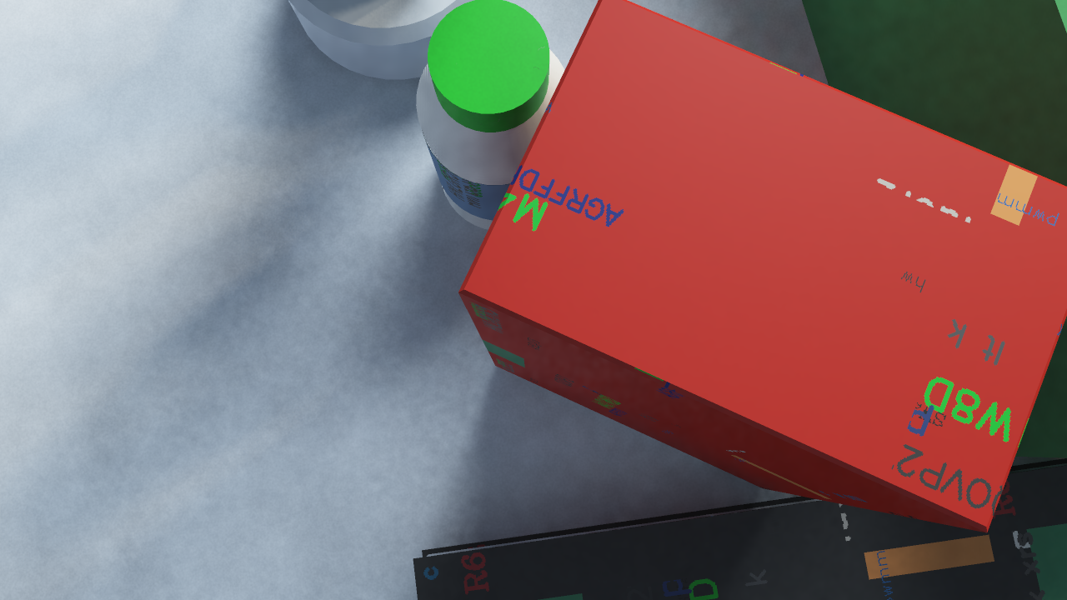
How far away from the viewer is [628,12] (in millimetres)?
161

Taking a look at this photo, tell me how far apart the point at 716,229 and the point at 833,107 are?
3.1cm

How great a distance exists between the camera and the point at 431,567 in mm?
267

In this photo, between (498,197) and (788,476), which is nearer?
(788,476)

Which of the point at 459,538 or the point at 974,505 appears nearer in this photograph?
the point at 974,505

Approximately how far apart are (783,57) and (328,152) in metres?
0.16

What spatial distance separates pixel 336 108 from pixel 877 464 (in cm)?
22.9

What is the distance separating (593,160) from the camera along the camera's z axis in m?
0.16

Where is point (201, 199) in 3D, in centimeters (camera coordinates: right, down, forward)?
(-11.5, -3.5, 30.8)

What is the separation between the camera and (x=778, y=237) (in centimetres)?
15.4

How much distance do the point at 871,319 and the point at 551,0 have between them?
0.21 metres

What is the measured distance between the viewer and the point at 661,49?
0.16 metres

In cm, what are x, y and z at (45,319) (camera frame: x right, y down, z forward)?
(-16.6, 0.7, 30.1)

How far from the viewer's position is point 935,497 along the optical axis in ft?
0.48

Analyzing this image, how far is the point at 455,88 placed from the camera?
0.22 metres

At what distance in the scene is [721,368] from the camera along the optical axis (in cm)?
15.0

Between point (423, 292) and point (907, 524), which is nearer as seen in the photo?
point (907, 524)
